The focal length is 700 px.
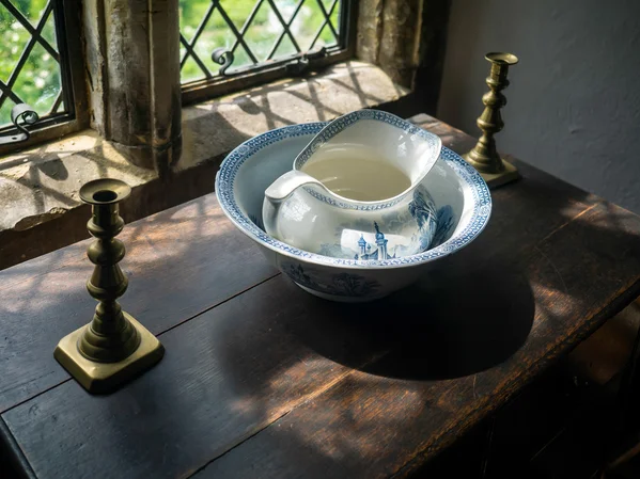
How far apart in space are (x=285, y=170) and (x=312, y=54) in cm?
92

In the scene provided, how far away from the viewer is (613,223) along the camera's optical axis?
1.21 metres

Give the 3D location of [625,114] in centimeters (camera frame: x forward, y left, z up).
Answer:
(169, -74, 30)

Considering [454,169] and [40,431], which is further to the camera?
[454,169]

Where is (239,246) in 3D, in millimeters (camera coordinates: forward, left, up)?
(1096, 125, -12)

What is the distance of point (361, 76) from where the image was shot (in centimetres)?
195

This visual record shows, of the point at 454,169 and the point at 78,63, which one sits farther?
the point at 78,63

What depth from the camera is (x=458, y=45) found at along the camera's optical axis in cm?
200

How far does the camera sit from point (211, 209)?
3.80 feet

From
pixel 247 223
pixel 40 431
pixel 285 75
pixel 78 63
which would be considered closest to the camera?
pixel 40 431

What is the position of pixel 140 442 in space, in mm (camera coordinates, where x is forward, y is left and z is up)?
(778, 199, -225)

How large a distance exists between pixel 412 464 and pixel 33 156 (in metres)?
1.08

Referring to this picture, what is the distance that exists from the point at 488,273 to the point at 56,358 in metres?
0.63

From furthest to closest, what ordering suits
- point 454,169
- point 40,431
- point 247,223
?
point 454,169, point 247,223, point 40,431

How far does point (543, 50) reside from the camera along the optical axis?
1794 mm

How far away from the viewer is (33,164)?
1442 mm

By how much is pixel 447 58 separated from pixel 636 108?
573 mm

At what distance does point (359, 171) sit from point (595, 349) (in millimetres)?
513

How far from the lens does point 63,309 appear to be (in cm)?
94

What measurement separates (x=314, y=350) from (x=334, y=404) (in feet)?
0.31

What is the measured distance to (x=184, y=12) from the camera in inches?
63.9

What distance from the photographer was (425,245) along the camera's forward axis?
977mm
